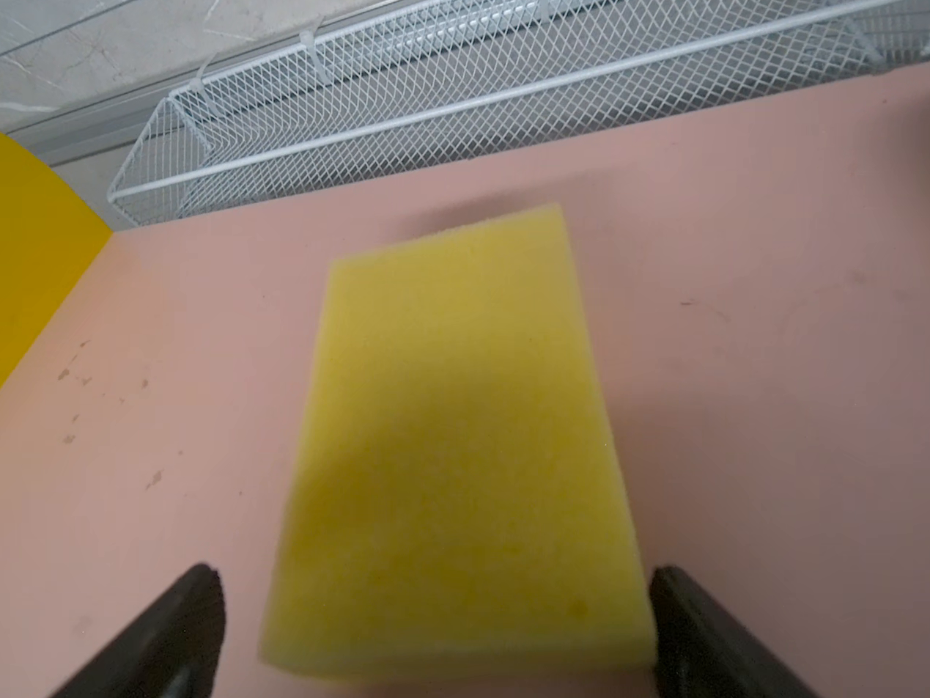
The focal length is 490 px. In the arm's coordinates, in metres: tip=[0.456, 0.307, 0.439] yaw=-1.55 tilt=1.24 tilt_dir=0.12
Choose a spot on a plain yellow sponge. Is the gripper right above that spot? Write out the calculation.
Plain yellow sponge: pixel (450, 446)
Spot straight below the gripper: (445, 587)
Error right in the image ≈ 0.005 m
Error up in the image ≈ 0.020 m
Image right, in the arm's axes = (cos(yaw), sin(yaw)) = (cos(-1.55), sin(-1.55)) = (0.021, -1.000)
Image up, in the arm's axes = (-sin(yaw), cos(yaw)) = (1.000, 0.021)
Move = error right · image right + error up · image up = 0.005 · (0.021, -1.000) + 0.020 · (1.000, 0.021) = (0.020, -0.005) m
Goal = tip + move = (0.456, 0.307) + (0.020, -0.005) = (0.476, 0.302) m
Distance to move = √(0.020² + (-0.005)²) = 0.021 m
Lined up (within 0.02 m)? 0.021 ≥ 0.02, so no
